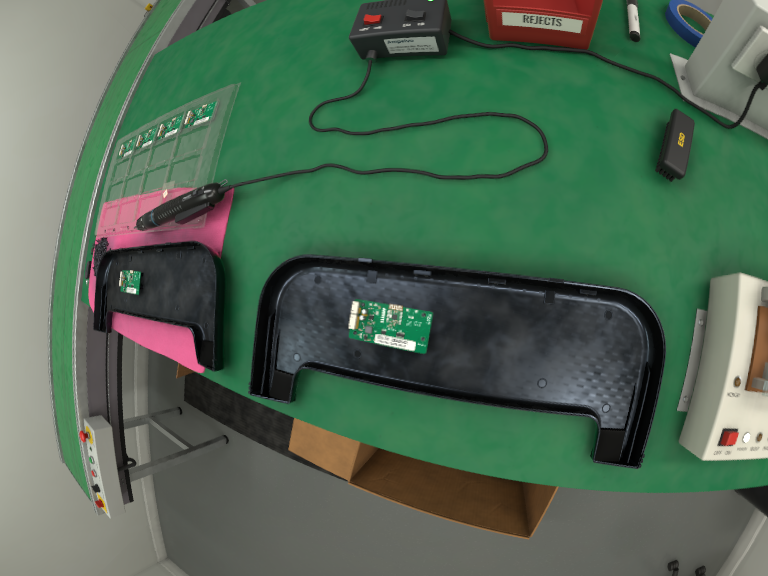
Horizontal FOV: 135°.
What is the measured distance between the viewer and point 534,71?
328mm

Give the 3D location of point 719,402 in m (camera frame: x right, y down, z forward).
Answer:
(0.342, 0.117, 0.189)

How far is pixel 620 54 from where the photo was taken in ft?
0.94

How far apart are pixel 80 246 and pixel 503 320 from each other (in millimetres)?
1118

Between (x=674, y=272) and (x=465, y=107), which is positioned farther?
(x=465, y=107)

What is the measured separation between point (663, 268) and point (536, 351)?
7.18 inches

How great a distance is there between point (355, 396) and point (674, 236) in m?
0.43

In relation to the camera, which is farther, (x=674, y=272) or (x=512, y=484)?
(x=512, y=484)

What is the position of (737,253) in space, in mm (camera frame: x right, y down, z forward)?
(442, -43, 231)

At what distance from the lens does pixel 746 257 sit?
22.5cm

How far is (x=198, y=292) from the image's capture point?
0.46 metres

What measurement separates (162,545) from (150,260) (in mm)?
2682

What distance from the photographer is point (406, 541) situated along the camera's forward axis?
3.487 ft

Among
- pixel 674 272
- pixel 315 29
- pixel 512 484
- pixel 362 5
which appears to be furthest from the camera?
pixel 512 484

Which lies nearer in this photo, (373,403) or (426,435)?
(426,435)

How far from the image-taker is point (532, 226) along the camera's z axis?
324mm

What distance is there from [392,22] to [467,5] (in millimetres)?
151

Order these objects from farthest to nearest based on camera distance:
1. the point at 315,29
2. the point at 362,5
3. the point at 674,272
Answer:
1. the point at 315,29
2. the point at 362,5
3. the point at 674,272

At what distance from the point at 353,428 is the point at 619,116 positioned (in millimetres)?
514

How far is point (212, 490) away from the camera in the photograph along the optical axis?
139.9 cm

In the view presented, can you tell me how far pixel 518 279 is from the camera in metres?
0.31

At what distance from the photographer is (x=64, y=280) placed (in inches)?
28.46

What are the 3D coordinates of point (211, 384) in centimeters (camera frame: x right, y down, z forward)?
(-85.6, 47.9, 141.2)
